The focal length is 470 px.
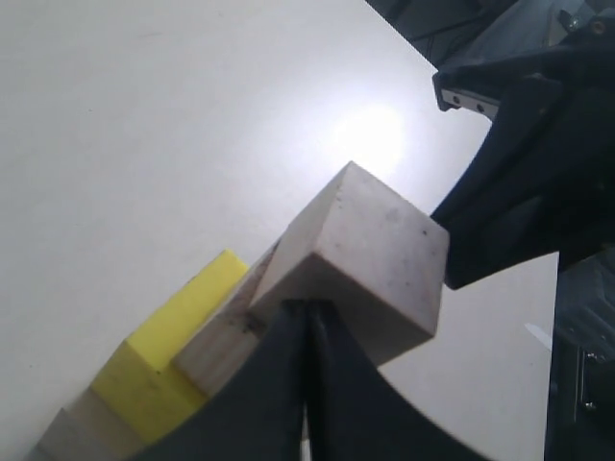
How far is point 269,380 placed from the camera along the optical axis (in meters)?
0.079

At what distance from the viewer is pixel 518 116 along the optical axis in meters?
0.167

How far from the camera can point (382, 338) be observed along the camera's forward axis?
12.1 centimetres

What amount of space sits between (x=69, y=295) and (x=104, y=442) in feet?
0.408

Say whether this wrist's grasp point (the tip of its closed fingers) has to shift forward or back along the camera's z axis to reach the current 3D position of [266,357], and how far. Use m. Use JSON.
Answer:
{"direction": "back", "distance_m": 0.032}

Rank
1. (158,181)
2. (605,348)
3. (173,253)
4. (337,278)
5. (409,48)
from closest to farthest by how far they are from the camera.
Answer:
(337,278) → (173,253) → (158,181) → (409,48) → (605,348)

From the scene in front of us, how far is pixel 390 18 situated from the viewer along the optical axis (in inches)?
89.99

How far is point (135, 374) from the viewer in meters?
0.174

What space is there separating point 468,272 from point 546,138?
0.174 ft

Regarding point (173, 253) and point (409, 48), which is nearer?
point (173, 253)

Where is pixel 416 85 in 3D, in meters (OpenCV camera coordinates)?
(0.175, -0.194, 0.747)

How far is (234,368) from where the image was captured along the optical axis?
0.494 feet

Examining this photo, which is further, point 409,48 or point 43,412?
point 409,48

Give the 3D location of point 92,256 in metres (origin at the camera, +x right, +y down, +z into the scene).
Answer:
(-0.142, 0.032, 0.319)

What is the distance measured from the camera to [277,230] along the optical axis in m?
0.421

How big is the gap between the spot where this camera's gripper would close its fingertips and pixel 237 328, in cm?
2.8

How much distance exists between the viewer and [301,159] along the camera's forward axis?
0.494m

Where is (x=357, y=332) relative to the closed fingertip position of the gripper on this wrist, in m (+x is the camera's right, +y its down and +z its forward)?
(0.012, 0.000, 0.003)

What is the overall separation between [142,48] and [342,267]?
0.415 metres

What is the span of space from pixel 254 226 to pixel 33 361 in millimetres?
192

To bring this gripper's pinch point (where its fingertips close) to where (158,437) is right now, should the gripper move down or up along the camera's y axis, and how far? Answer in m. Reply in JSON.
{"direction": "down", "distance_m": 0.061}

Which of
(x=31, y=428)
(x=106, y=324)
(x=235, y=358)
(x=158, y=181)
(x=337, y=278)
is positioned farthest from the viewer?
(x=158, y=181)

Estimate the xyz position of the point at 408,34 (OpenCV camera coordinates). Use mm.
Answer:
(546, -926, 2514)

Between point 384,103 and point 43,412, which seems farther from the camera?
point 384,103

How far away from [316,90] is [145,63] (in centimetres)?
21.3

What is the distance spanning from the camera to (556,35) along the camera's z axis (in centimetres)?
163.2

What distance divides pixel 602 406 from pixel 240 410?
53.6cm
